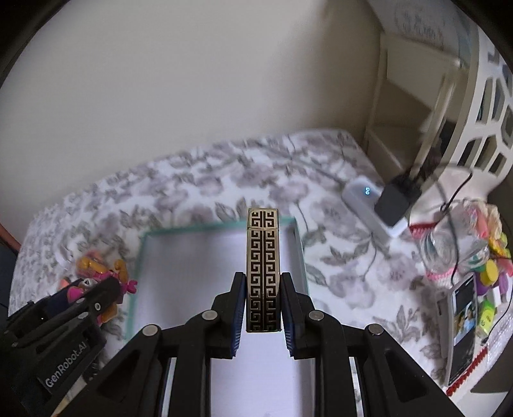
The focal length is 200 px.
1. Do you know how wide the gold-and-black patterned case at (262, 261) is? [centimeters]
1.9
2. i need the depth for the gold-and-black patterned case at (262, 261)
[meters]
0.116
